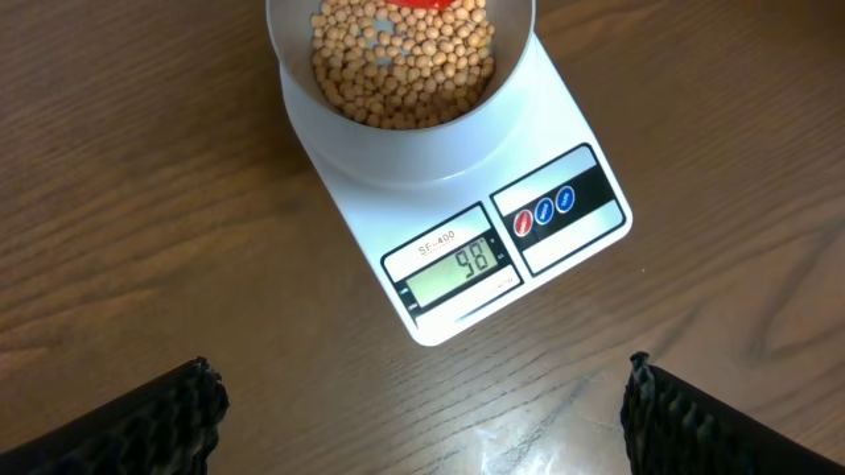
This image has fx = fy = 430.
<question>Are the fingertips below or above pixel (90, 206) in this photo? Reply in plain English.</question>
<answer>In the photo, the fingertips are below pixel (90, 206).</answer>
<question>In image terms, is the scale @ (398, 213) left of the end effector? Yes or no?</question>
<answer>Yes</answer>
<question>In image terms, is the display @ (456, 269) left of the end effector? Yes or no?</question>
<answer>No</answer>
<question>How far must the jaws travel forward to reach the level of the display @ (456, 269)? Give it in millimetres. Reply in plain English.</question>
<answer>Depth-wise, along the approach, the display @ (456, 269) lies in front of the fingers by 146 millimetres.</answer>
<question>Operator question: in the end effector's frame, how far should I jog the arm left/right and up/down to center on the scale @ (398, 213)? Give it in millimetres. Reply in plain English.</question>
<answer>Aligning the claw with the scale @ (398, 213) in the gripper's own frame takes 15 millimetres to the left and 22 millimetres down.</answer>
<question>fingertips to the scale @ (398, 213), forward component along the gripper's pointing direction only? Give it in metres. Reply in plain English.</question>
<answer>Depth-wise, along the approach, the scale @ (398, 213) lies in front of the fingers by 0.155 metres.</answer>
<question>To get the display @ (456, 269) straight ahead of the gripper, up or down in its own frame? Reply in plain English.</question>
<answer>To aim directly at the display @ (456, 269), the end effector must shift, in its own frame, down.</answer>
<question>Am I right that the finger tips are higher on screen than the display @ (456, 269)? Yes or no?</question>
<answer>No.</answer>
